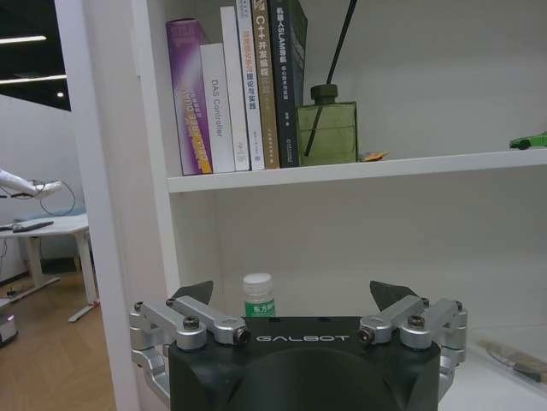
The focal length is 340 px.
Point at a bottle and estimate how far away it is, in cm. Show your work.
Pixel: (257, 284)
Edges: (245, 296), (272, 294)
Span in the image = √((272 − 245)² + (296 − 294)²) = 27 px
Actual span ≈ 3.5 cm
Depth = focal length × actual span / span in the image = 340 × 3.5 / 27 = 44.1 cm
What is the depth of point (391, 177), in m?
0.631
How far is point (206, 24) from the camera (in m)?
0.604
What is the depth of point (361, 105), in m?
0.619
